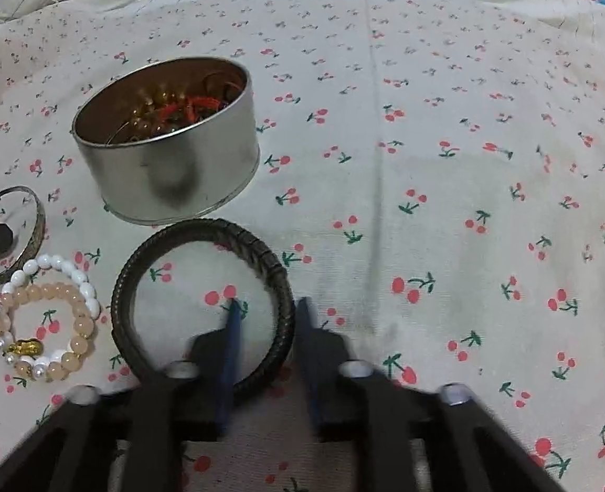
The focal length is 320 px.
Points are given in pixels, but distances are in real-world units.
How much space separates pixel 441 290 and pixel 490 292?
23 mm

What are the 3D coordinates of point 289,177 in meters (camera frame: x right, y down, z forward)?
(-0.006, -0.034, 0.159)

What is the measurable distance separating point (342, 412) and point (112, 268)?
0.407 feet

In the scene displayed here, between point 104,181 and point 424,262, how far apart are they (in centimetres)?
15.1

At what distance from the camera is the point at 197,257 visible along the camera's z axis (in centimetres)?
13.8

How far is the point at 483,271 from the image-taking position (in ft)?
0.401

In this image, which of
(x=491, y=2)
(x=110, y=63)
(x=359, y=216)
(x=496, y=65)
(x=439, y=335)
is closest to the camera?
(x=439, y=335)

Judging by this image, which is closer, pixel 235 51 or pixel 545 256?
pixel 545 256

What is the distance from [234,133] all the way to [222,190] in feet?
0.095

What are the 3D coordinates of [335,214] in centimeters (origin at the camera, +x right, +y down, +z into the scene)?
(1.4, -1.4, 14.2)

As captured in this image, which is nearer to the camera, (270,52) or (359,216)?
(359,216)

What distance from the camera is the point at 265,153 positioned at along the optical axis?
17.9 cm

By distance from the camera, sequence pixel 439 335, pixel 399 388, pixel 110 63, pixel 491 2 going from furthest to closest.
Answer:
pixel 491 2
pixel 110 63
pixel 439 335
pixel 399 388

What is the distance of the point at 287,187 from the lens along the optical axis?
0.155 m

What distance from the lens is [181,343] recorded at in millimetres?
118

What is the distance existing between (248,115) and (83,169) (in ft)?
0.408

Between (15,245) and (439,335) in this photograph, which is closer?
(439,335)

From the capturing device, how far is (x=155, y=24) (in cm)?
33.8

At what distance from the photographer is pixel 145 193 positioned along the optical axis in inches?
5.30

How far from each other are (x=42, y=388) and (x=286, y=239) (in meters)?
0.132

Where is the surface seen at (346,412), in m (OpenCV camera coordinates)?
(0.011, 0.040, 0.070)

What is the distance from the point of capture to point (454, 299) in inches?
4.68

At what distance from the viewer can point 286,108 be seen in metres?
0.202
